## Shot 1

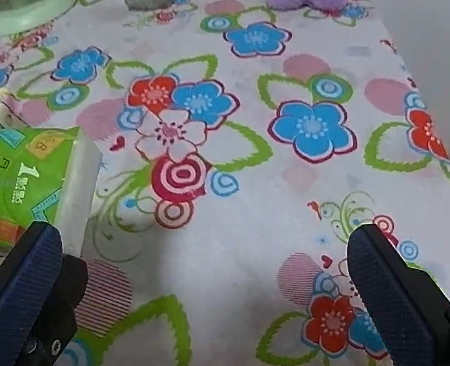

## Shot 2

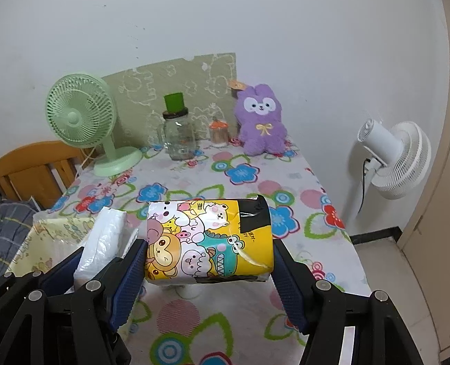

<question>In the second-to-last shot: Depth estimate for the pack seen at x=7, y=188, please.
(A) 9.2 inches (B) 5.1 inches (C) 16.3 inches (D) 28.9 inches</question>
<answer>B</answer>
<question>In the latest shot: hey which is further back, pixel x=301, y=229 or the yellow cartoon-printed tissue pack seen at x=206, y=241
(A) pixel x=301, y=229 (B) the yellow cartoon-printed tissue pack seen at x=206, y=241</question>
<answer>A</answer>
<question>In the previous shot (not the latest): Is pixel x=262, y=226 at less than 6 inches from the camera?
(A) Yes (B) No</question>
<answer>B</answer>
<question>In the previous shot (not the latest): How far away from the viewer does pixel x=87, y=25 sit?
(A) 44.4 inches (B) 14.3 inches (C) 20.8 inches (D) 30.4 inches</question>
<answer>C</answer>
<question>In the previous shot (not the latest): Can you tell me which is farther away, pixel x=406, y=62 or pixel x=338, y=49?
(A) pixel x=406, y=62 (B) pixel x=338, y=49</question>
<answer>A</answer>
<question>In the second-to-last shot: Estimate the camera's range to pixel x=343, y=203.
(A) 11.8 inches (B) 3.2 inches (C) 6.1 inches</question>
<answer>A</answer>
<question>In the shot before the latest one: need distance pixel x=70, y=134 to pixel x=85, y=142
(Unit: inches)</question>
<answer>0.3 inches.</answer>
